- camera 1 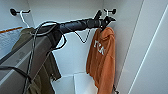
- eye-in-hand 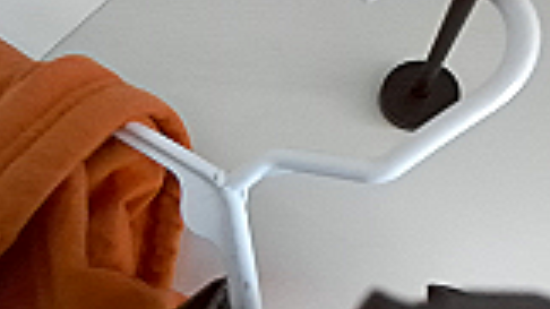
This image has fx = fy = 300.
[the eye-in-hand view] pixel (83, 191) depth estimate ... 127 mm
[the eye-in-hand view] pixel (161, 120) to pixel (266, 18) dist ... 142 mm
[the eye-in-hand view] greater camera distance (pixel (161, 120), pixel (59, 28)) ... Pixel (59, 28)
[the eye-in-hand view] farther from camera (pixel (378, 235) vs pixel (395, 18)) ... Pixel (395, 18)
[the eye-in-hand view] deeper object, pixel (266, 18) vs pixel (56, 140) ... Pixel (266, 18)
